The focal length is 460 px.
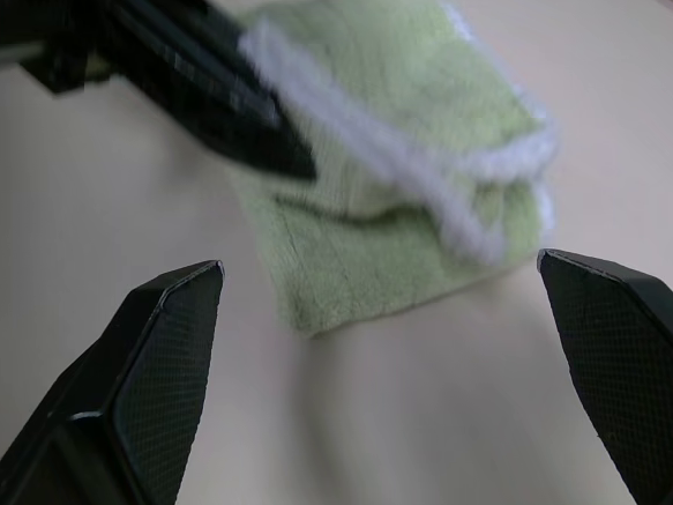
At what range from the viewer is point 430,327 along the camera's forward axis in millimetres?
156

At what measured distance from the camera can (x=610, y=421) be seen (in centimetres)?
7.7

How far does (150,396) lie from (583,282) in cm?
7.8

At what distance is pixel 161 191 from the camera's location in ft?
0.58

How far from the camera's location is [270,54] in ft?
0.40

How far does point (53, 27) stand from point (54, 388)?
3.92 inches

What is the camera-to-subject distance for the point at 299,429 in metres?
0.14

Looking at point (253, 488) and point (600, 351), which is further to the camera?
point (253, 488)

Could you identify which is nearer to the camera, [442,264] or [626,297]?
[626,297]

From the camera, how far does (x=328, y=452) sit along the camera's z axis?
0.13 metres

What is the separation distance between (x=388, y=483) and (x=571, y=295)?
0.08 metres

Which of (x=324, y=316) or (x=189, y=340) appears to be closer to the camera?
(x=189, y=340)

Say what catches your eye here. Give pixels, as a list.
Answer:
- towel (401, 121)

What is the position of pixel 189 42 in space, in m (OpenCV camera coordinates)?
(-0.037, -0.053, 0.113)

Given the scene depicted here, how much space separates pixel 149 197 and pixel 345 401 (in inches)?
4.21

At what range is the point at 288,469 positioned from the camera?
0.13 meters

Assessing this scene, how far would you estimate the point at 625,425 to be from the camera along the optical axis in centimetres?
7.3

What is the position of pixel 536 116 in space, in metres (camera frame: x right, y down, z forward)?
(0.070, -0.048, 0.158)
